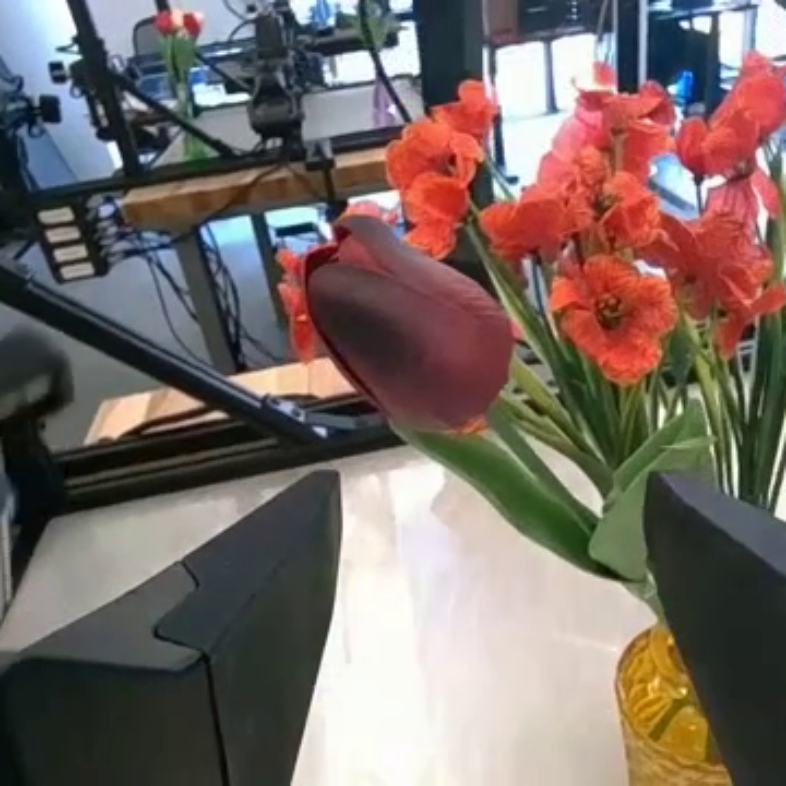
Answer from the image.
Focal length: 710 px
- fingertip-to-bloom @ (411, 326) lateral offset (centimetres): left by 1.7
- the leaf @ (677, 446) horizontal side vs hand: right
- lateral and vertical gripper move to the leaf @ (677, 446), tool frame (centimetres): right by 4.8, down by 2.1
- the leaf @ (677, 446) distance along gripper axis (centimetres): 6.7
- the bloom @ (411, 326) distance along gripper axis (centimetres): 2.9
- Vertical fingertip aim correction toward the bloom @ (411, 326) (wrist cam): up
